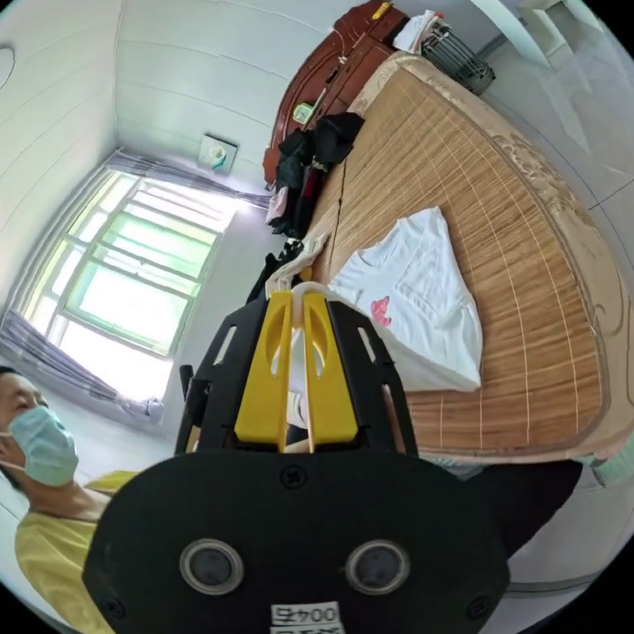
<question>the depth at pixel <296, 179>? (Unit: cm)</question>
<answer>146.6 centimeters</answer>
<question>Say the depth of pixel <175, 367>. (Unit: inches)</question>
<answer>71.1 inches</answer>
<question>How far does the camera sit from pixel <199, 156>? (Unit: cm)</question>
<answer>201.9 centimeters</answer>
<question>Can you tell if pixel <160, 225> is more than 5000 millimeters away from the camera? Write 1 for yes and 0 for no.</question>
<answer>0</answer>
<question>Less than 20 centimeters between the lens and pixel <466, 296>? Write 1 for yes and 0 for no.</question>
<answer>0</answer>
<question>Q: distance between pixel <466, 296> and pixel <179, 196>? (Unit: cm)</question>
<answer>307.6 centimeters</answer>
